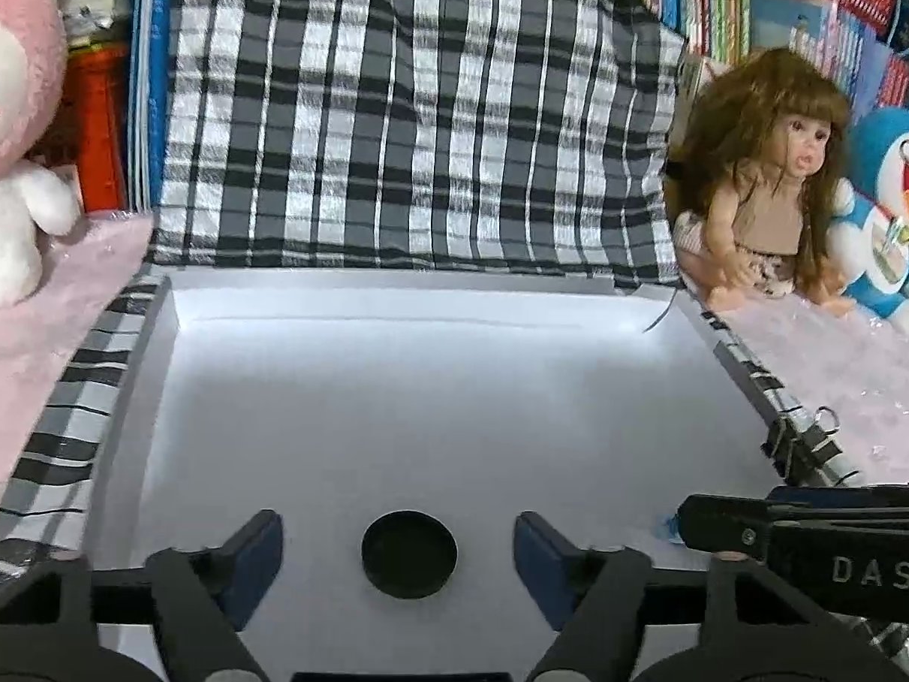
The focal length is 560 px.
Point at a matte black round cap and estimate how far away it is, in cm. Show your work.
Pixel: (409, 553)
Edge pixels: (361, 555), (457, 555)
Apparent span = 457 - 361 = 96 px
Physical span ≈ 3.5 cm
Depth = focal length * physical span / apparent span = 560 * 3.5 / 96 = 20.4 cm
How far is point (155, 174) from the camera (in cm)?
39.2
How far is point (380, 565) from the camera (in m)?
0.19
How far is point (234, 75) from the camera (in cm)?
31.9
